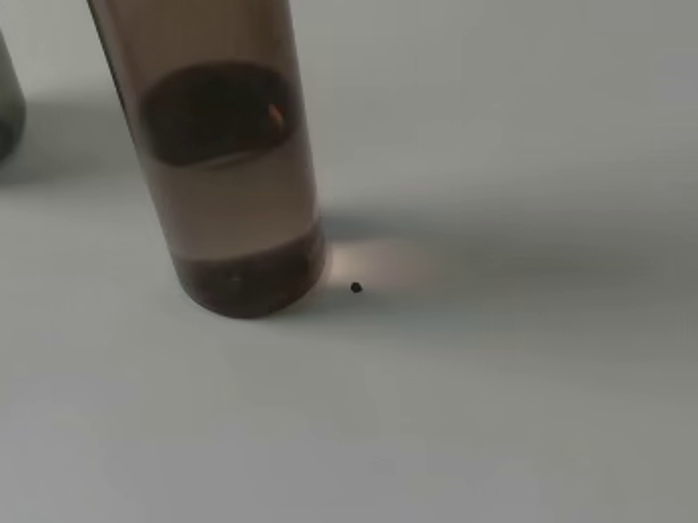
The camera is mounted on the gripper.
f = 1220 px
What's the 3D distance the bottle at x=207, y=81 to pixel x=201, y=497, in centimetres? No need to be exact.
15
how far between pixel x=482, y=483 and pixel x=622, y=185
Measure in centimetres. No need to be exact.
16
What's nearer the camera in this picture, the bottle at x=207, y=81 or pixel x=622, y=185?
bottle at x=207, y=81
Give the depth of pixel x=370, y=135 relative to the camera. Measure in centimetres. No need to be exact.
55
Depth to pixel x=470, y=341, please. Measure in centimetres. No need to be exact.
47
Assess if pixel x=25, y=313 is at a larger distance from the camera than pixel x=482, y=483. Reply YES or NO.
YES
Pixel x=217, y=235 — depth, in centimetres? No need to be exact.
45
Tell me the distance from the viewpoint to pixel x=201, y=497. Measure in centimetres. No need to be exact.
43
